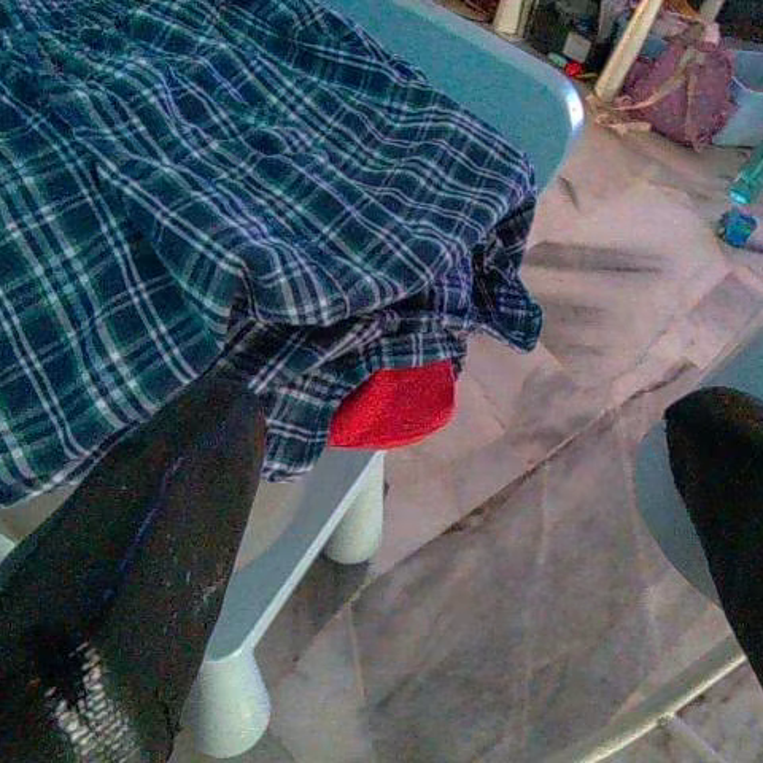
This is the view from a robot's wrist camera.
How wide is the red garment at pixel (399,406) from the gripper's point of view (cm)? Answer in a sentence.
The red garment at pixel (399,406) is approximately 2.9 centimetres in width.

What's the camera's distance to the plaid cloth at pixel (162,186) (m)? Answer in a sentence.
The plaid cloth at pixel (162,186) appears at a camera distance of 0.189 metres.

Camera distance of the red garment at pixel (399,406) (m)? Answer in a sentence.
The range from the camera to the red garment at pixel (399,406) is 0.237 metres.

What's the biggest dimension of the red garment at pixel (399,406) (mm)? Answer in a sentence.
The physical length of the red garment at pixel (399,406) comes to roughly 46 millimetres.

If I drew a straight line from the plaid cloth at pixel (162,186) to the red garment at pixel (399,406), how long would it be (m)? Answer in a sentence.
Taking depth into account, the plaid cloth at pixel (162,186) and the red garment at pixel (399,406) are 0.107 metres apart.

